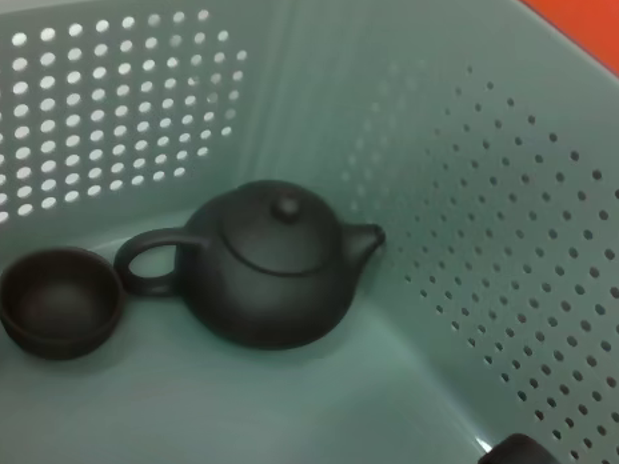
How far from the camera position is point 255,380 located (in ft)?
1.16

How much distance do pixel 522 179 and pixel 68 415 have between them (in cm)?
19.9

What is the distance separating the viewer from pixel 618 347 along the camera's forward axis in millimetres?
295

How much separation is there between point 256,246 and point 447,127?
3.62 inches

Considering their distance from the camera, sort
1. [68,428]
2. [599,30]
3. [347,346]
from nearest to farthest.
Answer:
[599,30], [68,428], [347,346]

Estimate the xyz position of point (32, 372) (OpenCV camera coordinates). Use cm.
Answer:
(-11.3, 5.7, 33.0)

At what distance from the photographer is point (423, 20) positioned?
1.021 feet

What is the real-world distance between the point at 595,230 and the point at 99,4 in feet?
0.63

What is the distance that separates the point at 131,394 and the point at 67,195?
0.09 metres

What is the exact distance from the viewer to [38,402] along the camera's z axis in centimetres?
32.2

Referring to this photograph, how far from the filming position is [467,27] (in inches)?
11.70

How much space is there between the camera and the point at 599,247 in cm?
28.6

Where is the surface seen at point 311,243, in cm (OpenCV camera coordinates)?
(0.1, 0.5, 34.5)

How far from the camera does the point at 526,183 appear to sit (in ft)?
0.99

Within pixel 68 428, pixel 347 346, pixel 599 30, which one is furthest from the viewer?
pixel 347 346

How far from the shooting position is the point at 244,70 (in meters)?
0.35

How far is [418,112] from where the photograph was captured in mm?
329

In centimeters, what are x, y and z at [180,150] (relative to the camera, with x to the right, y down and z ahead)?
(-5.9, -3.7, 37.0)

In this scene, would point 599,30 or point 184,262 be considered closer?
point 599,30

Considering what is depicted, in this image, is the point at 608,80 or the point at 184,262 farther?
the point at 184,262

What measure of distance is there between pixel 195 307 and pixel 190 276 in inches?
0.57

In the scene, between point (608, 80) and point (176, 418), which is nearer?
point (608, 80)

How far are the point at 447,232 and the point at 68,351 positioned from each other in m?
0.16
